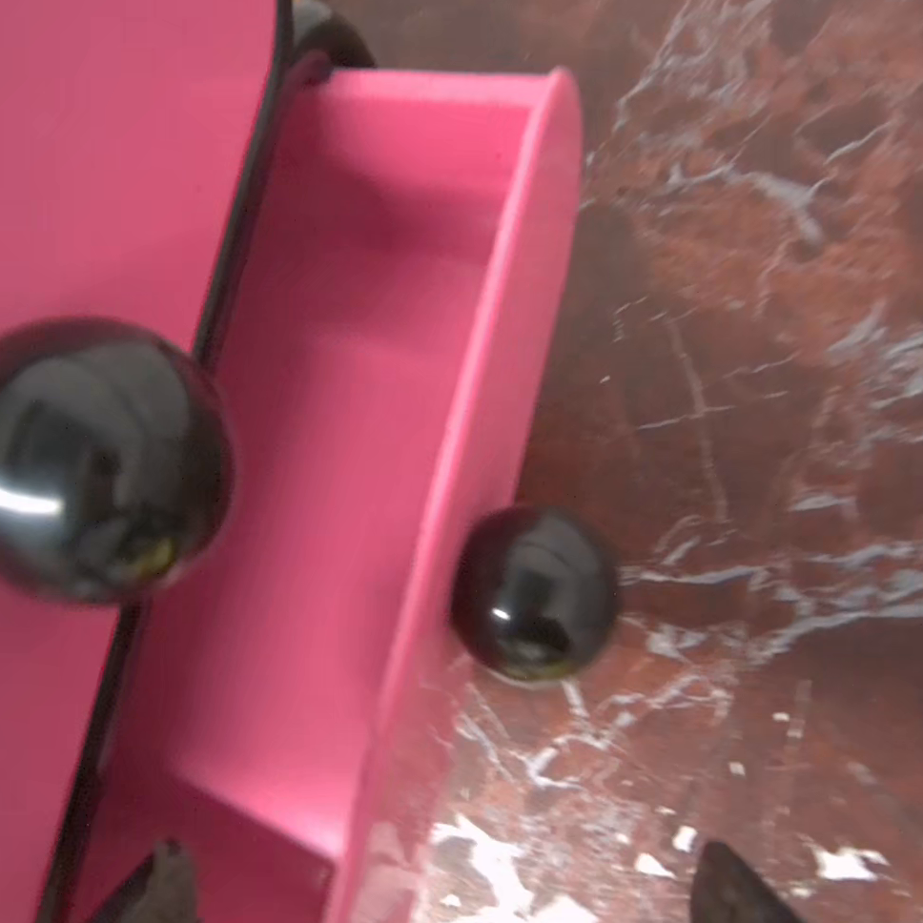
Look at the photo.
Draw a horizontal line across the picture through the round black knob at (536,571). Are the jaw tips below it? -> yes
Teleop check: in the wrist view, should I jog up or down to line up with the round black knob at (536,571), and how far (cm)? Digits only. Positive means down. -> -3.1
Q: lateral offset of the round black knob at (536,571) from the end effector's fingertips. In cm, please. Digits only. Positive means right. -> 1.6
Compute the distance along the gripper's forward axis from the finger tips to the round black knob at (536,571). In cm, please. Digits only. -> 2.8
